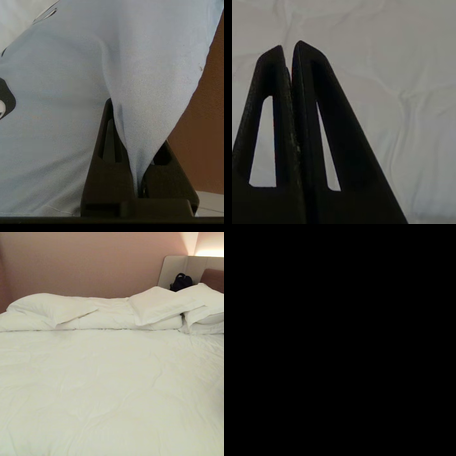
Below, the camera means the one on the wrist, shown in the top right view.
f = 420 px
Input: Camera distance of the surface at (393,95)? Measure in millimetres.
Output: 511 millimetres
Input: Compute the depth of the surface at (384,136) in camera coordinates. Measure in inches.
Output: 18.3 inches
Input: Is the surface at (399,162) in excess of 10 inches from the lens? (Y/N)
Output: Y
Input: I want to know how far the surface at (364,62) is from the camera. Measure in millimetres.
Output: 543 millimetres
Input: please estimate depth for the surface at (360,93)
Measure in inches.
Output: 19.6 inches
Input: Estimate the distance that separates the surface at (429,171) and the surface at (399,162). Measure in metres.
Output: 0.031 metres
